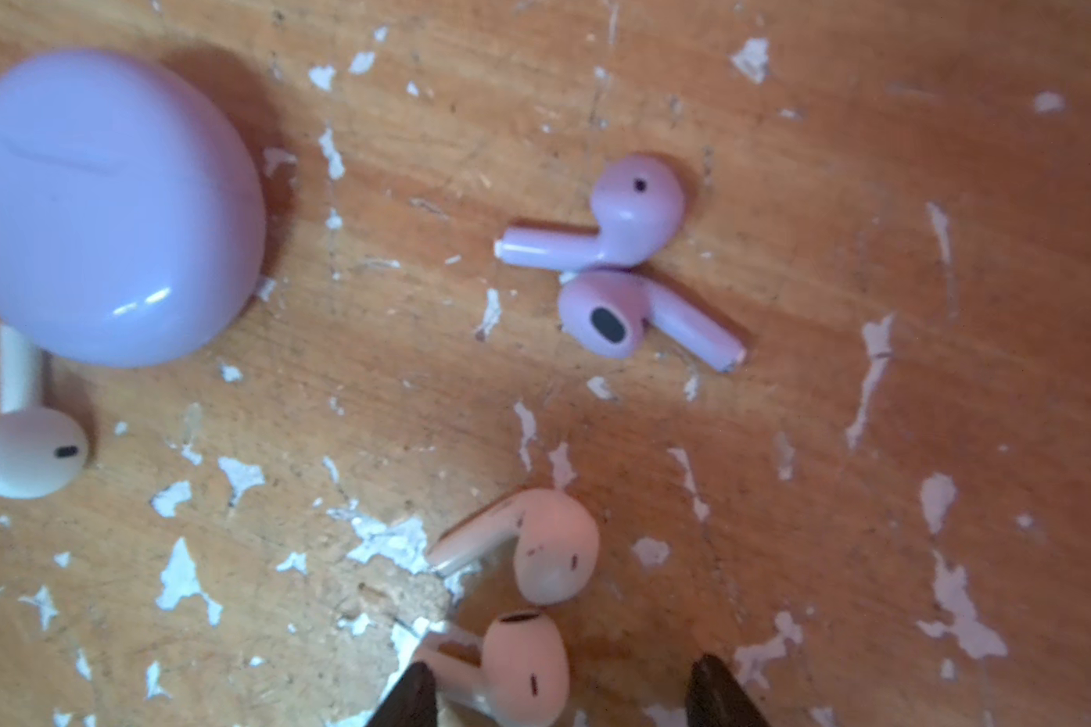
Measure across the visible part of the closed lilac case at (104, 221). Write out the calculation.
True size ≈ 4.7 cm
Opposite edges: (65, 357), (150, 65)
Apparent size = √((150 - 65)² + (357 - 65)²) = 304 px
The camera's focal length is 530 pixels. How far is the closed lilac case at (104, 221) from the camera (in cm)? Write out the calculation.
Distance from the camera = focal length · true size / apparent size = 530 · 4.7 / 304 = 8.2 cm
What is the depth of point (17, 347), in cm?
10.3
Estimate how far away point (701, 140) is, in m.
0.095
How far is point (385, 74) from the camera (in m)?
0.099
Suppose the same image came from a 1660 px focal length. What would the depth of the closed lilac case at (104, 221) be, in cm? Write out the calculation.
Distance from the camera = focal length · true size / apparent size = 1660 · 4.7 / 304 = 25.7 cm
